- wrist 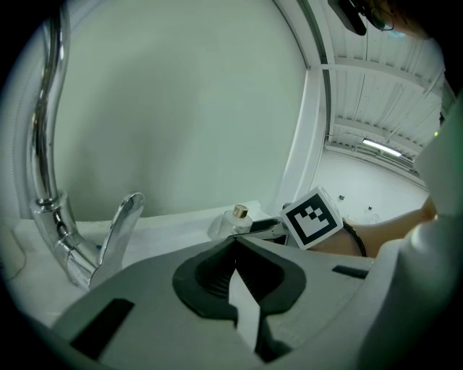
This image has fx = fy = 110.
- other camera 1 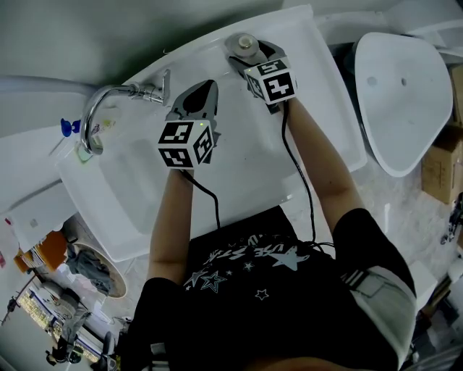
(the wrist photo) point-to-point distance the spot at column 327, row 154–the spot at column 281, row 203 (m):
3.357
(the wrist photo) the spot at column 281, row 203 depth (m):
1.171
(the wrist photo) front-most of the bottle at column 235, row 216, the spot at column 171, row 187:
bottle at column 235, row 216
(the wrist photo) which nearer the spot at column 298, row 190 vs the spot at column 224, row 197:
spot at column 224, row 197
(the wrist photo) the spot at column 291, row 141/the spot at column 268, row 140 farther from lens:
spot at column 291, row 141
